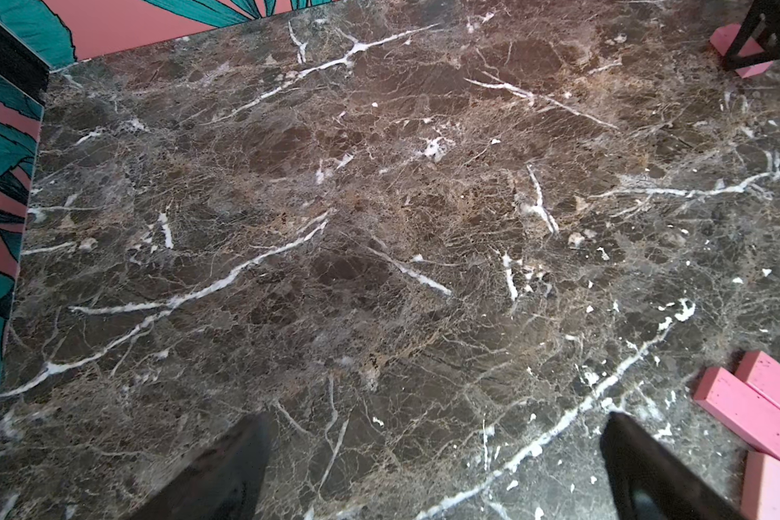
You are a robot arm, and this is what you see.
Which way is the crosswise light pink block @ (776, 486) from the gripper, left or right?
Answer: right
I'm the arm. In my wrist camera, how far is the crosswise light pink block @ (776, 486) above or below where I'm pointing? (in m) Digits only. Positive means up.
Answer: -0.158
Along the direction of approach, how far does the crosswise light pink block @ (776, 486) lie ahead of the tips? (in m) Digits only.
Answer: 0.074
